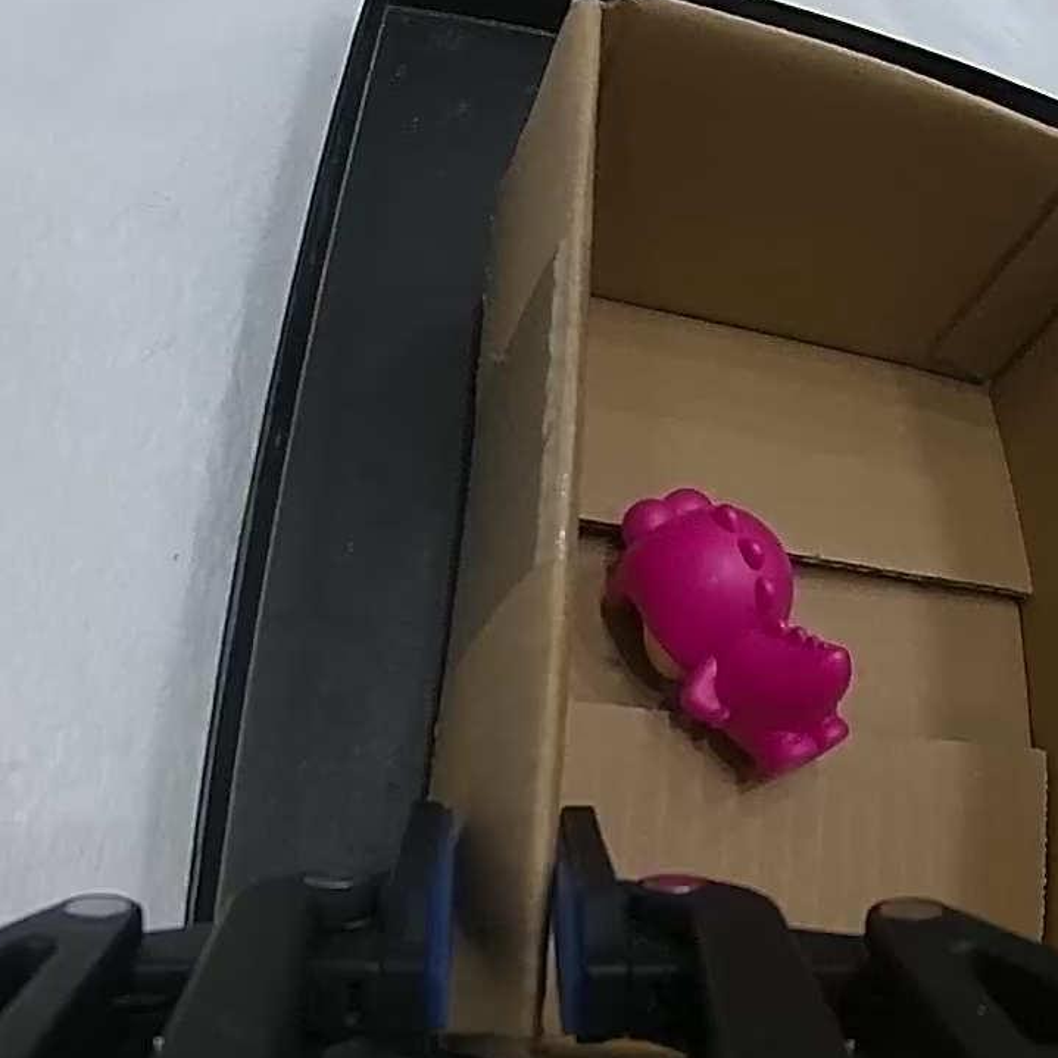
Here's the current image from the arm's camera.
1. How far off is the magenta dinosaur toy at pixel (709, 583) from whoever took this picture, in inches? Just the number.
8.0
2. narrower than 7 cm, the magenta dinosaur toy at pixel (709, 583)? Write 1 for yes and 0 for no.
1
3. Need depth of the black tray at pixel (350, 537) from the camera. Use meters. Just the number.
0.239
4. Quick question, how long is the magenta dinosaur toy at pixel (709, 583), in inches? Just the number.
2.4
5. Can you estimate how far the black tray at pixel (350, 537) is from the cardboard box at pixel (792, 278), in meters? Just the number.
0.120
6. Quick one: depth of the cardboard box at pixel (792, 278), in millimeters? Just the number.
249
